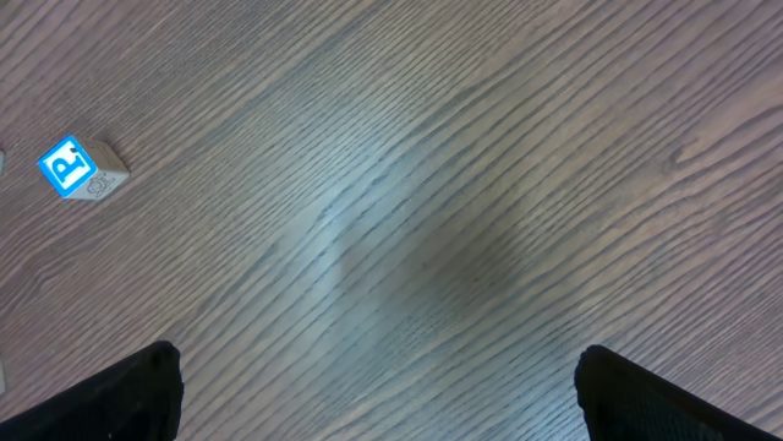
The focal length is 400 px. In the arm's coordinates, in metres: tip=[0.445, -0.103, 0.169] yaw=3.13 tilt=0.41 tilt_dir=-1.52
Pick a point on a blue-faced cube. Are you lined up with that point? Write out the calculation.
Blue-faced cube: pixel (82, 169)
Where the gripper would land: (396, 265)
Error right in the image ~ -0.199 m
Error up in the image ~ 0.063 m
Image right, in the arm's axes = (cos(yaw), sin(yaw)) = (cos(3.13), sin(3.13)) = (-1.000, 0.012)
Image up, in the arm's axes = (-sin(yaw), cos(yaw)) = (-0.012, -1.000)
Move = error right * image right + error up * image up = -0.199 * (-1.000, 0.012) + 0.063 * (-0.012, -1.000) = (0.198, -0.065) m
Goal = tip + move = (0.445, -0.103) + (0.198, -0.065) = (0.643, -0.168) m
Distance to move = sqrt(0.198**2 + (-0.065)**2) = 0.208 m
Lined up (within 0.02 m)? 0.208 >= 0.02, so no
